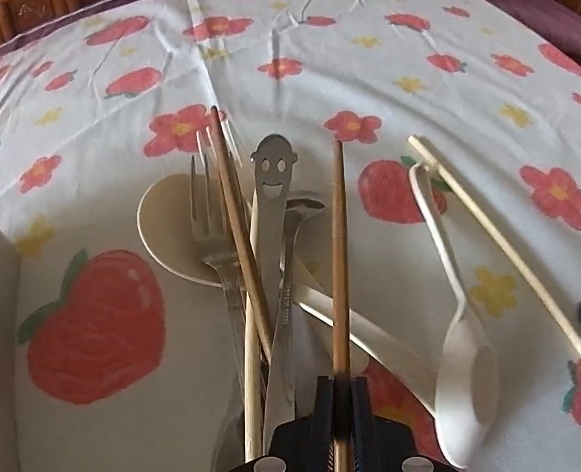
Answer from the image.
> Quick one: depth of the smiley-face metal utensil located at (271, 198), in mm?
165 millimeters
> Need depth of the spot at (50, 215) from the camera. I need it in mm.
211 millimeters
> I want the depth gap: how far behind the white spoon located at (463, 367) is the pale chopstick located at (527, 275), in mm?
48 millimeters
> does the cream spoon located at (168, 231) sit closer to the lens than the floral tablecloth located at (473, 63) does
Yes
> Tell me the distance between the camera and the metal fork located at (207, 218). I need it in mm.
178 millimeters
